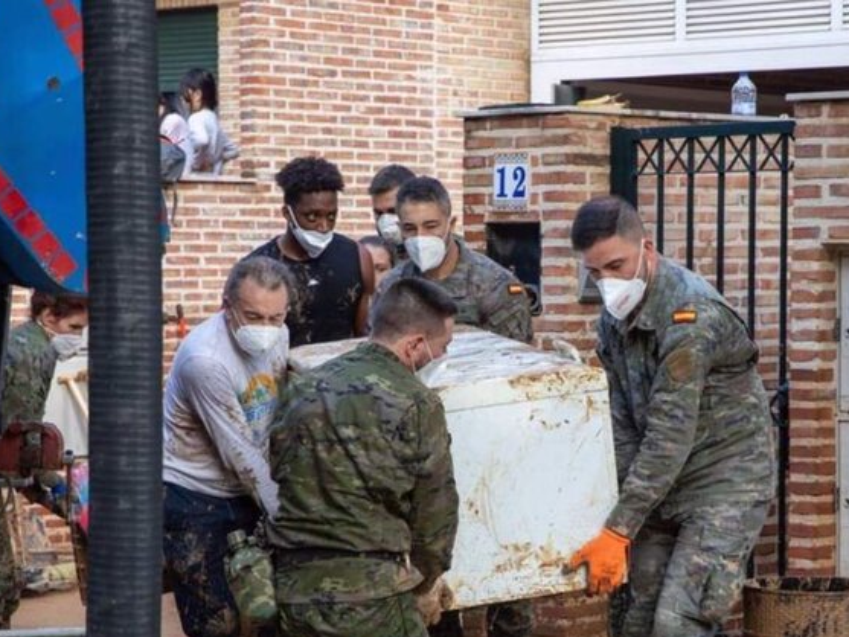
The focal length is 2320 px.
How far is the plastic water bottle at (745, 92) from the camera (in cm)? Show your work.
Endpoints: (744, 73), (743, 116)
Actual span ≈ 21.3 cm
Apparent span = √((744 − 743)² + (116 − 73)²) = 43 px
Depth = focal length × actual span ÷ apparent span = 2320 × 21.3 ÷ 43 = 1149.2 cm
